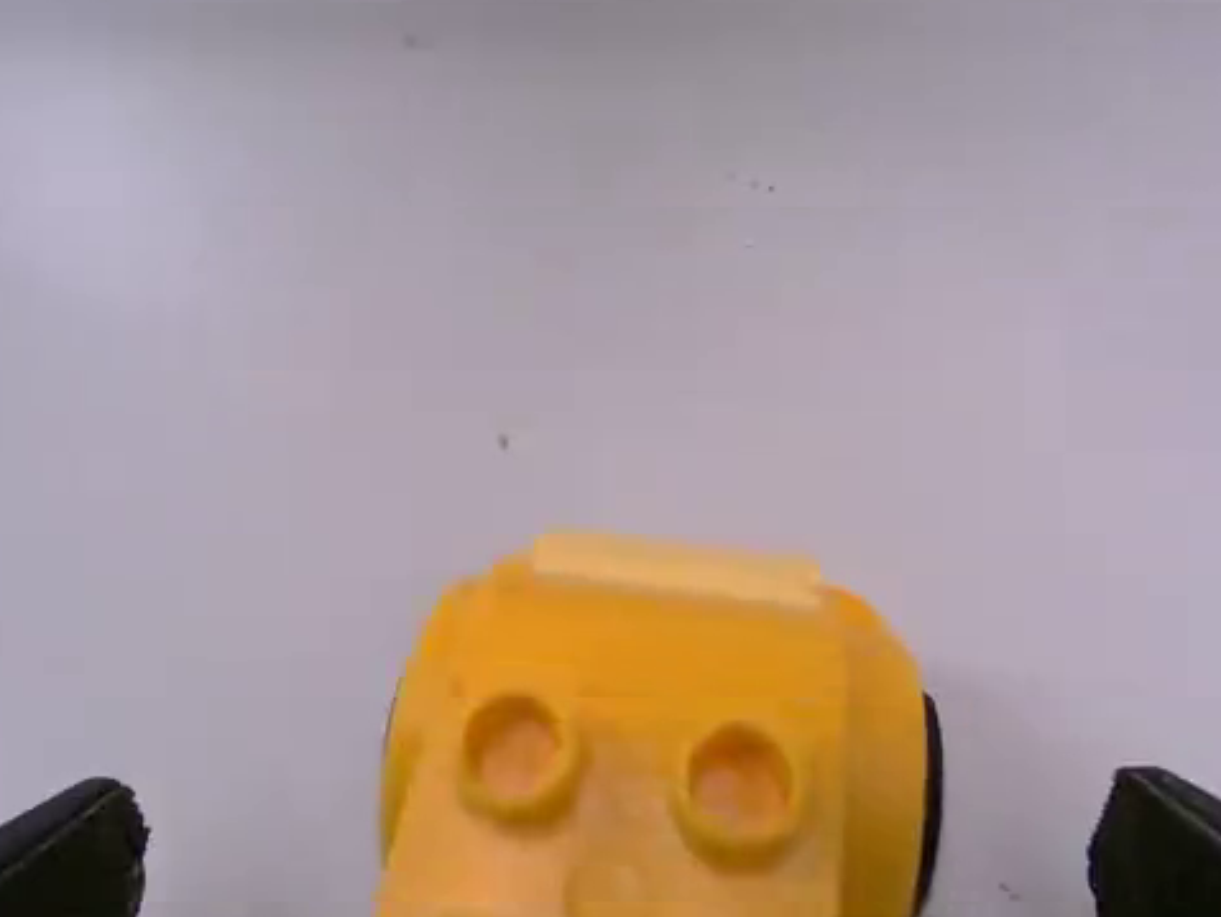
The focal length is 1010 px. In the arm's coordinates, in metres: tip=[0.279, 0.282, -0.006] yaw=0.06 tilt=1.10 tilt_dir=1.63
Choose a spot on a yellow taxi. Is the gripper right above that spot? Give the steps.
Yellow taxi: pixel (632, 721)
Going straight down, the gripper lands at: (626, 831)
Gap right in the image ~ 0.001 m
Gap up in the image ~ 0.003 m
Image right, in the arm's axes = (cos(yaw), sin(yaw)) = (cos(0.06), sin(0.06)) = (0.998, 0.060)
Image up, in the arm's axes = (-sin(yaw), cos(yaw)) = (-0.060, 0.998)
Move = gap right * image right + gap up * image up = 0.001 * (0.998, 0.060) + 0.003 * (-0.060, 0.998) = (0.001, 0.003) m
Goal = tip + move = (0.279, 0.282) + (0.001, 0.003) = (0.280, 0.285) m
Distance to move = sqrt(0.001**2 + 0.003**2) = 0.003 m
Lined up (within 0.02 m)? 0.003 < 0.02, so yes
